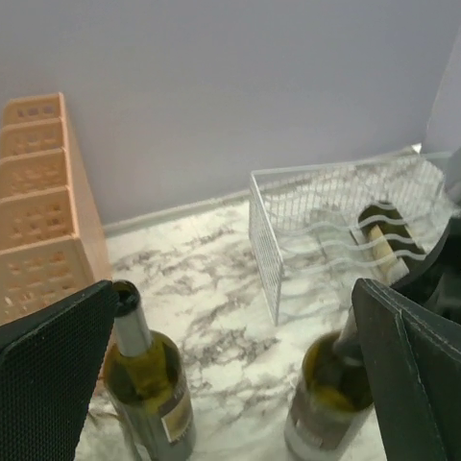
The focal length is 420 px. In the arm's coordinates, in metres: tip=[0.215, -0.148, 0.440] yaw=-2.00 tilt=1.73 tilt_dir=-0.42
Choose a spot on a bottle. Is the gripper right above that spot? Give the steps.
Bottle: at (144, 375)
Going straight down, the gripper lands: below the image
Gap right in the image ≈ -0.080 m
Gap up in the image ≈ 0.092 m
Image right, in the arm's axes = (cos(yaw), sin(yaw)) = (cos(-2.00), sin(-2.00)) = (-0.416, -0.909)
Image up, in the arm's axes = (-sin(yaw), cos(yaw)) = (0.909, -0.416)
Move = gap right * image right + gap up * image up = -0.080 * (-0.416, -0.909) + 0.092 * (0.909, -0.416) = (0.117, 0.034) m
Target = tip + move = (0.215, -0.148) + (0.117, 0.034) = (0.332, -0.114) m
Length of the move = sqrt(0.117^2 + 0.034^2) = 0.122 m
Lined up (within 0.02 m)? 0.122 >= 0.02, so no
